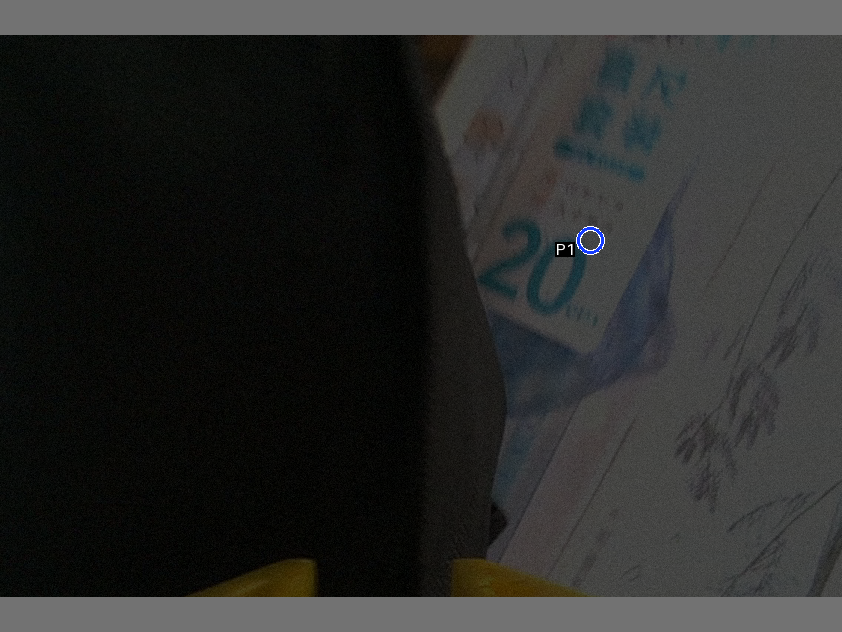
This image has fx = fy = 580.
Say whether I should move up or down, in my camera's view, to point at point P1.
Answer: up
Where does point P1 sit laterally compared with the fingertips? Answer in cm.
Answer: right 6.8
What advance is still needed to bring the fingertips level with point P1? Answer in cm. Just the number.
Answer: 11.6
